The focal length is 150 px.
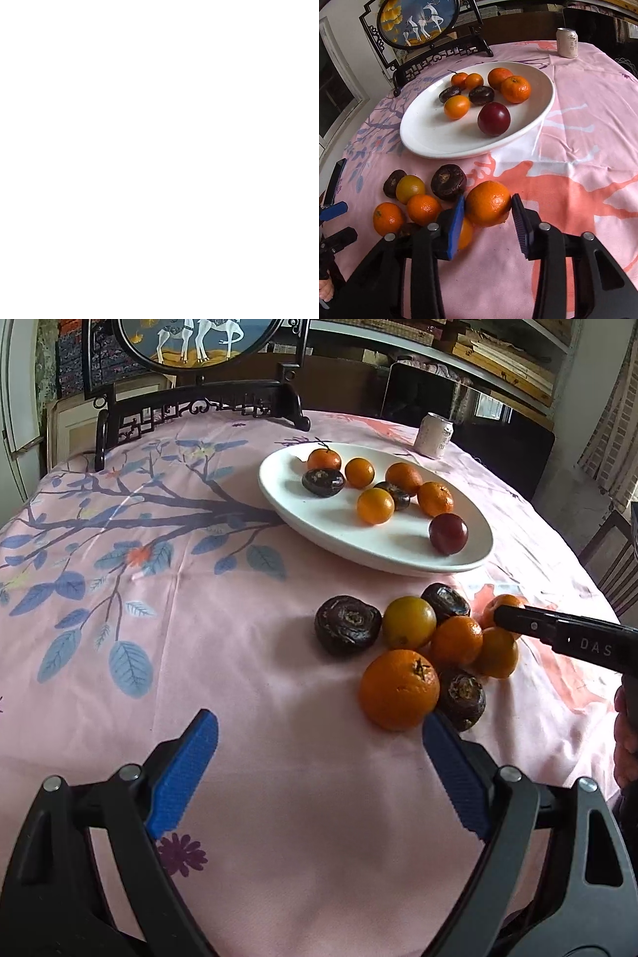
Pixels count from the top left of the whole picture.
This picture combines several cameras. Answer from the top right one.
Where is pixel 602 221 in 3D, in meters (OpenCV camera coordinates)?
(0.109, 0.056, 0.092)

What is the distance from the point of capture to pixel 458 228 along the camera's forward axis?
0.092m

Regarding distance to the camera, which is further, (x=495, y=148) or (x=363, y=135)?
(x=363, y=135)

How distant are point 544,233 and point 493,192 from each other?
5.1cm

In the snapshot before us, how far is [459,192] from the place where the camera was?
0.148 meters

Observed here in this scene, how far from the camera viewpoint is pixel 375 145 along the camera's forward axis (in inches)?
11.69

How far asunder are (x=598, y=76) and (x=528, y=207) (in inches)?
12.13

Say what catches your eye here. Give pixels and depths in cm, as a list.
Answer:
- plate [422, 137]: 22.2 cm
- orange [488, 203]: 10.7 cm

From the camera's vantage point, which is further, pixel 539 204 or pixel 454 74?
pixel 454 74

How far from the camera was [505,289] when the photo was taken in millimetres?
91

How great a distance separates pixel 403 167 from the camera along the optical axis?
0.214m

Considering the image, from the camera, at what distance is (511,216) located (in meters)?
0.129

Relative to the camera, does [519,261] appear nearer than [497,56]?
Yes

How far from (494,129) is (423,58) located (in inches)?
19.52

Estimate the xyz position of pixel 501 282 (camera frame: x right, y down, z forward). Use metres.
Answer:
(0.017, 0.105, 0.096)

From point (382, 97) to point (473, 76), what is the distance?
1377mm

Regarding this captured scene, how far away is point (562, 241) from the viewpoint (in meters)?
0.060

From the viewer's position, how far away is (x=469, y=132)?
20.4 cm
